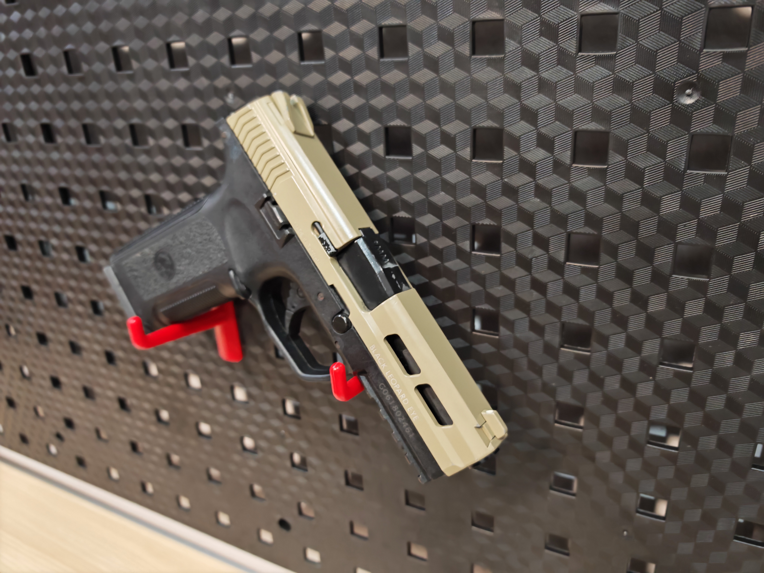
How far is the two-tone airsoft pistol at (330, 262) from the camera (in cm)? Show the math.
Opposite edges: (228, 116), (453, 474)
Real size ≈ 20.1 cm
Size in the image = √((453 - 228)² + (474 - 116)²) = 423 px
Focal length ≈ 530 px
Depth = focal length × real size / size in the image = 530 × 20.1 / 423 = 25.2 cm
